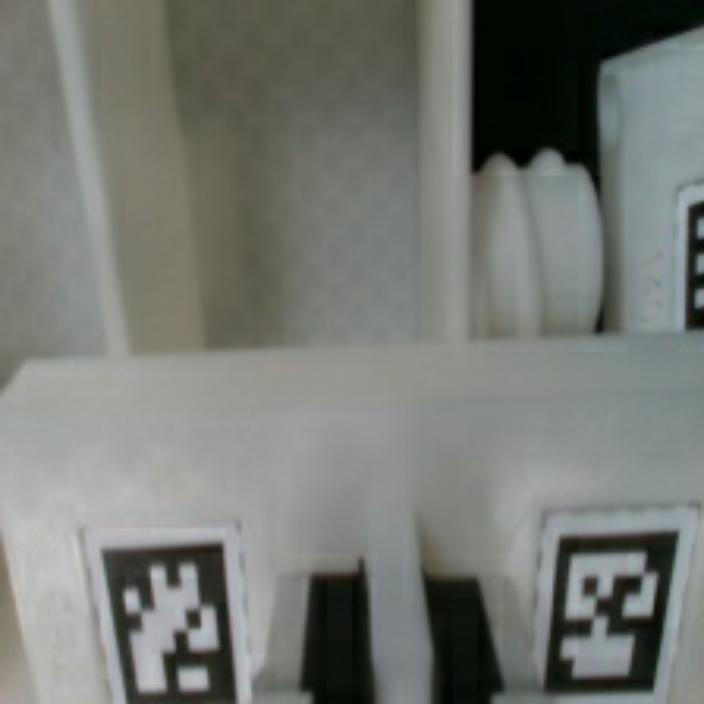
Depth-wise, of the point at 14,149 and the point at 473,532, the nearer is the point at 473,532.
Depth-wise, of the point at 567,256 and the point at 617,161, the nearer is the point at 567,256.
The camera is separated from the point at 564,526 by 7.3 centimetres.
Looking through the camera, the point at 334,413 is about 6.9 centimetres away.
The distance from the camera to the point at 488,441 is 7.0 centimetres.
